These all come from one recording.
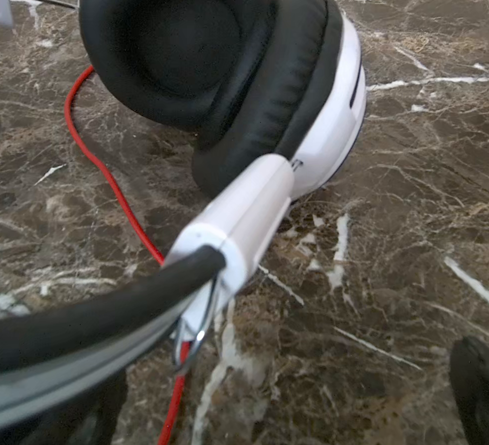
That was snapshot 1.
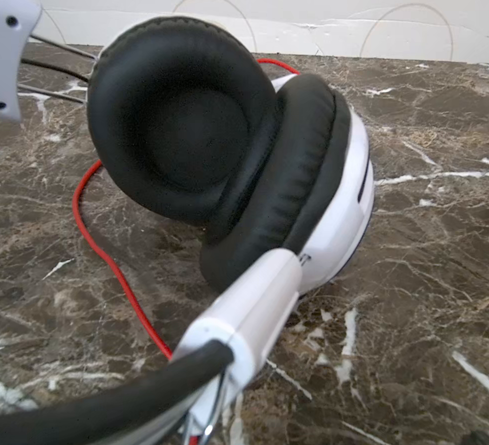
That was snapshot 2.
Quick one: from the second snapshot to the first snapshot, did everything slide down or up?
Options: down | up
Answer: up
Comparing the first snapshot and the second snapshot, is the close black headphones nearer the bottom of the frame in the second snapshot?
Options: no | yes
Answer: yes
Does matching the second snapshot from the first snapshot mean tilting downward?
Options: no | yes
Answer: no
